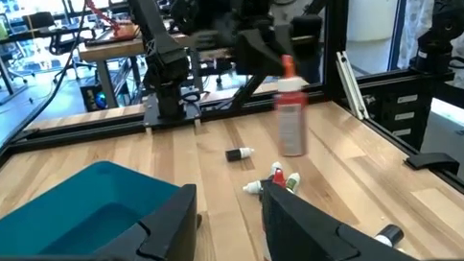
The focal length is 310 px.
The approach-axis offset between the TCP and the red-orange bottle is 10.2 inches.
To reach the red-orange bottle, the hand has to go right.
